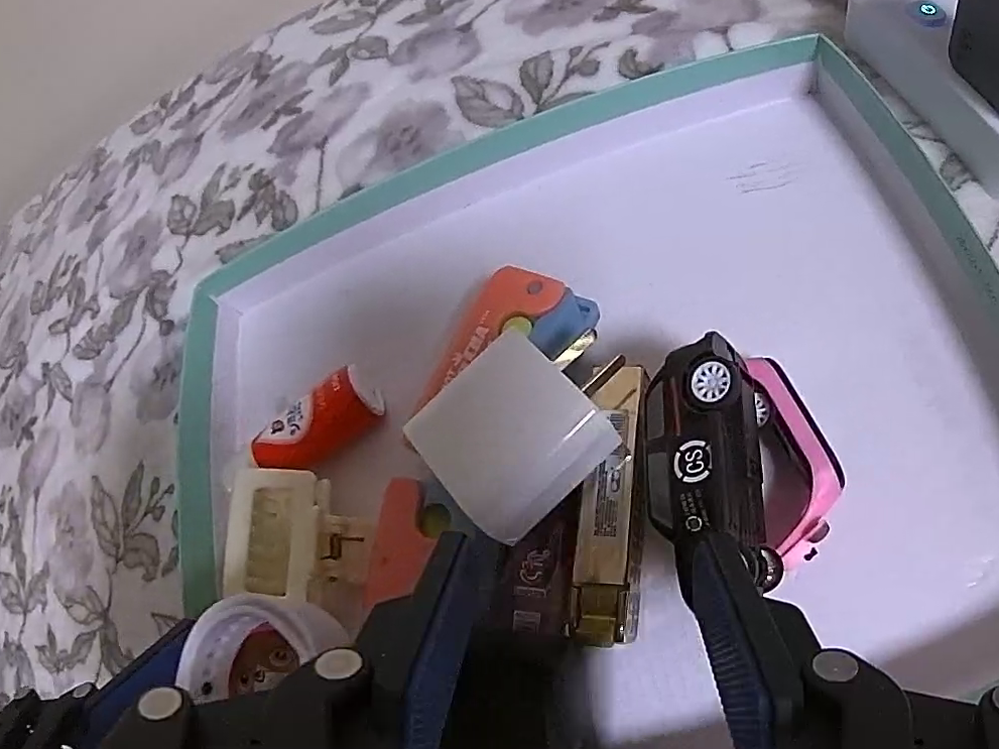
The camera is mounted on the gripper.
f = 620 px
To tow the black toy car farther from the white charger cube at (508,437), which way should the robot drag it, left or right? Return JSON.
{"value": "right"}
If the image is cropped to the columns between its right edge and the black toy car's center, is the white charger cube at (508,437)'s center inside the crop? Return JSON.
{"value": "no"}
